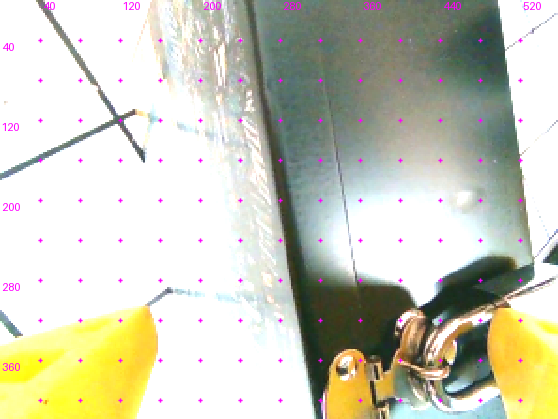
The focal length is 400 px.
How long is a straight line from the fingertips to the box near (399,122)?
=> 52 millimetres
